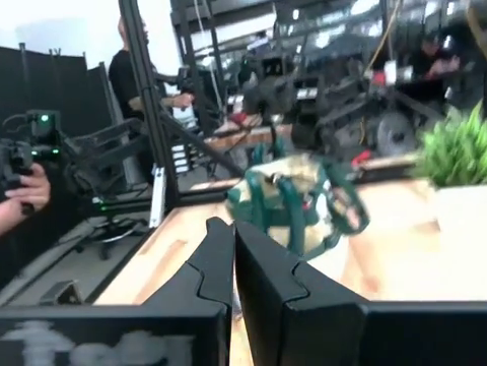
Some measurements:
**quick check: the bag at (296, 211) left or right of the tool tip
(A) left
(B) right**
(B)

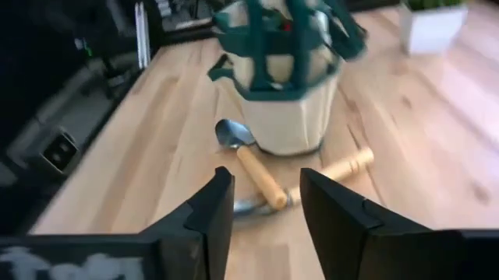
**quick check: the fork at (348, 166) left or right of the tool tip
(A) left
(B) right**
(B)

